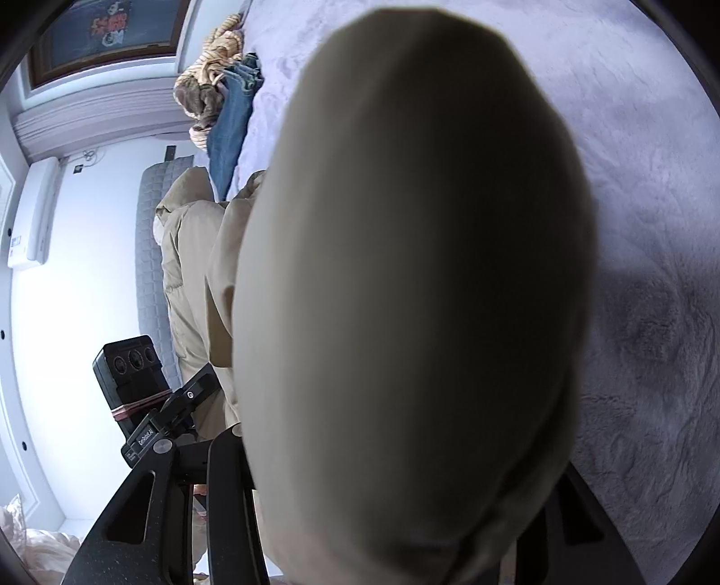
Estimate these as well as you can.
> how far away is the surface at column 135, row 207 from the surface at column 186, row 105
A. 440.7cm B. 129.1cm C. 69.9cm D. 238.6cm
B. 129.1cm
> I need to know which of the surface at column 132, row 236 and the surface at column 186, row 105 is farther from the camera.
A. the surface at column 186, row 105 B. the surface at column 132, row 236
B. the surface at column 132, row 236
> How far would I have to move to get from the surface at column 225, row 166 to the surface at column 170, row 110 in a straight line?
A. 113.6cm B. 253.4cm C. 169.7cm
C. 169.7cm
